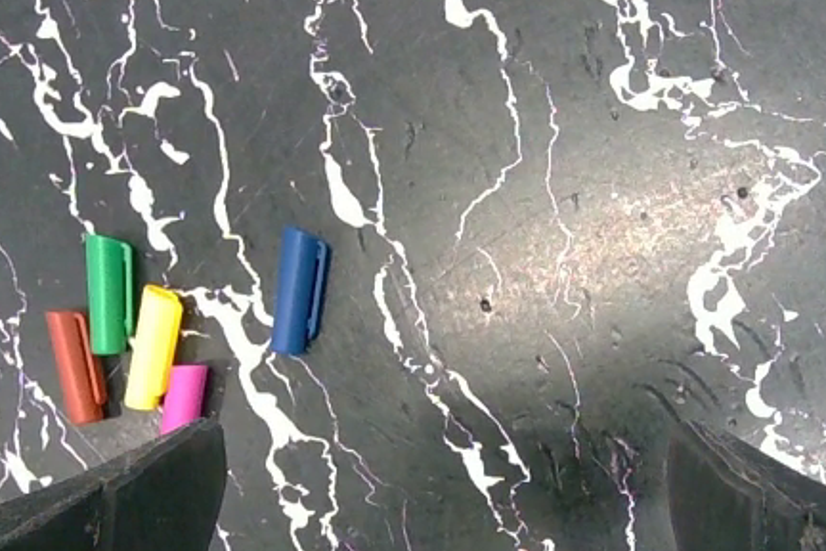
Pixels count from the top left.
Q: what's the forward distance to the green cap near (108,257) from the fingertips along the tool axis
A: approx. 0.107 metres
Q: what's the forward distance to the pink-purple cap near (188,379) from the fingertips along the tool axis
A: approx. 0.072 metres
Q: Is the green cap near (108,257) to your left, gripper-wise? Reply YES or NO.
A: YES
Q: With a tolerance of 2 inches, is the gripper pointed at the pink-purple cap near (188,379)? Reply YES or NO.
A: NO
